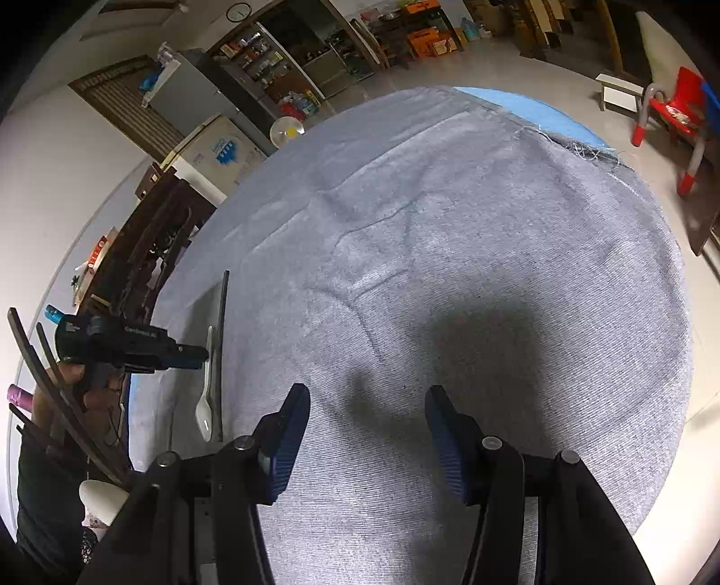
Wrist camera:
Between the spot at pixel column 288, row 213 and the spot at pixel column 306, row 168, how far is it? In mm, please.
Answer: The real-world distance between the spot at pixel column 306, row 168 and the spot at pixel column 288, row 213 is approximately 118 mm.
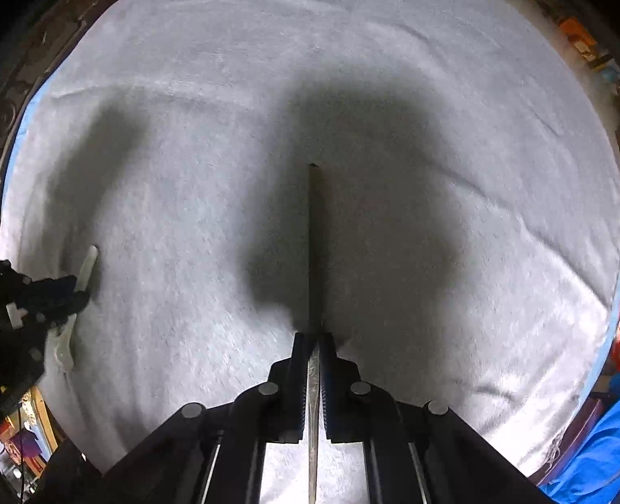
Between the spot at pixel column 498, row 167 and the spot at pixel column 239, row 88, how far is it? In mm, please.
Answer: The real-world distance between the spot at pixel column 239, row 88 and the spot at pixel column 498, row 167 is approximately 172 mm.
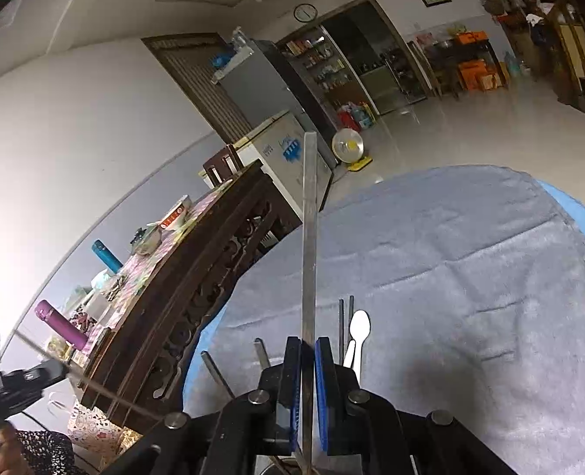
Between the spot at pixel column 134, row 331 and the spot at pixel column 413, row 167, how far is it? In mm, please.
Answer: The real-world distance between the spot at pixel column 413, row 167 and the spot at pixel column 134, row 331 is approximately 2268 mm.
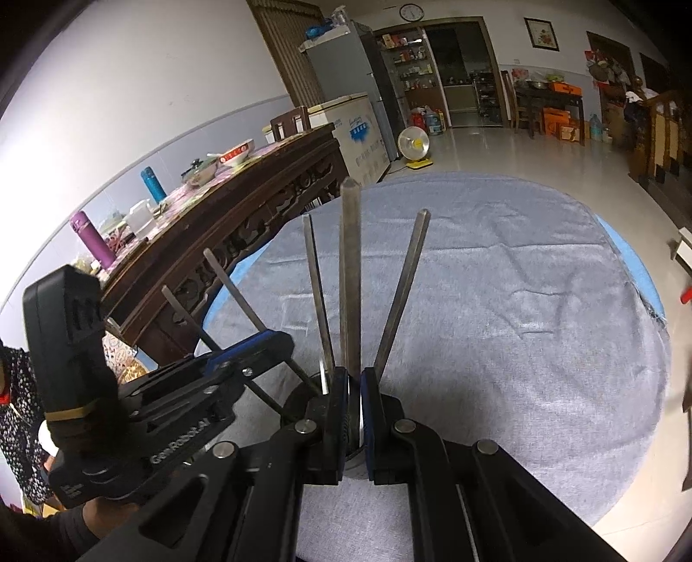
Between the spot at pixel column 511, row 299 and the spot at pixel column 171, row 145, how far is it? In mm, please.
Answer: The real-world distance between the spot at pixel column 171, row 145 and the spot at pixel column 511, row 299 is approximately 1834 mm.
